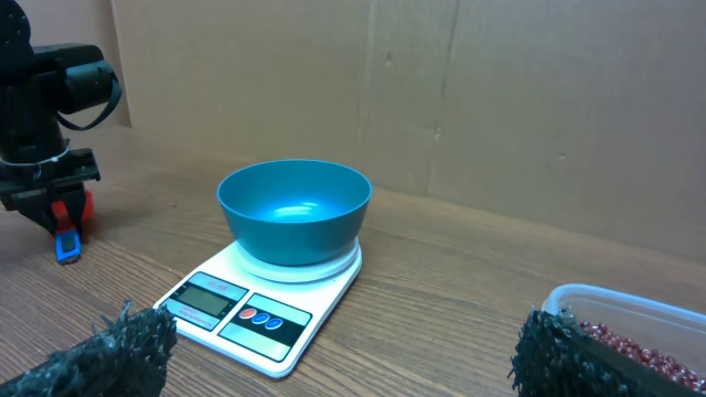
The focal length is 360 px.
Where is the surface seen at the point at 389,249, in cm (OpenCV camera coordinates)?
(5.3, 7.0, 47.6)

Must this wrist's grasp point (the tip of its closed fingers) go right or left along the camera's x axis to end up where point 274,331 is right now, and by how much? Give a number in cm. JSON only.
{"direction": "left", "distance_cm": 6.7}

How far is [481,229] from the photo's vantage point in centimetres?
54.3

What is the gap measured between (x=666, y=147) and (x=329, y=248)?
1.538 ft

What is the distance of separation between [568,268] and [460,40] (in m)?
0.358

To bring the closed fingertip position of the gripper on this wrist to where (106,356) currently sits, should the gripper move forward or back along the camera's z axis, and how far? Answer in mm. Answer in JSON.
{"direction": "back", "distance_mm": 27}

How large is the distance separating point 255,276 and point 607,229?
513mm

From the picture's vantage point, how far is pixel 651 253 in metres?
0.505

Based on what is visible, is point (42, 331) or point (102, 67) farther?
point (102, 67)

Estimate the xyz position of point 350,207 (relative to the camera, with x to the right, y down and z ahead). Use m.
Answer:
(0.000, 0.013, 0.441)

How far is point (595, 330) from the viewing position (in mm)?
297

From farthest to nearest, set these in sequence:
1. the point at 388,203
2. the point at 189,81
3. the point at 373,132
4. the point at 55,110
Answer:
the point at 189,81
the point at 373,132
the point at 388,203
the point at 55,110

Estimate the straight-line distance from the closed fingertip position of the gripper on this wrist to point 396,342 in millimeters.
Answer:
263

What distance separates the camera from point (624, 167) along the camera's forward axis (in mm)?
498

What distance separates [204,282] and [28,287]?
191mm

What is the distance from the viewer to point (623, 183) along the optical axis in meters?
0.505

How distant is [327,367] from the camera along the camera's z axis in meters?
0.304

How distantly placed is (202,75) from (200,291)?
58.7 centimetres

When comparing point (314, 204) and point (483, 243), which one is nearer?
point (314, 204)

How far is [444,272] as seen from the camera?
436 millimetres

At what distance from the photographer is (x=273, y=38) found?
0.675 m

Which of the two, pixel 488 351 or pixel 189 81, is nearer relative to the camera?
pixel 488 351

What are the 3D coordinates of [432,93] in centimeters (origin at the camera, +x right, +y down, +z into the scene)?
(13.5, -16.9, 58.3)

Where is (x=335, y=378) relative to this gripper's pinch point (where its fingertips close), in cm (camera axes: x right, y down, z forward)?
(-1.2, 11.6, 20.0)

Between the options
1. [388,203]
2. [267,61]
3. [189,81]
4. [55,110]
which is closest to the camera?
[55,110]

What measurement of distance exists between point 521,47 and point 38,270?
673 millimetres

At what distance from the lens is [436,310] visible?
376 millimetres
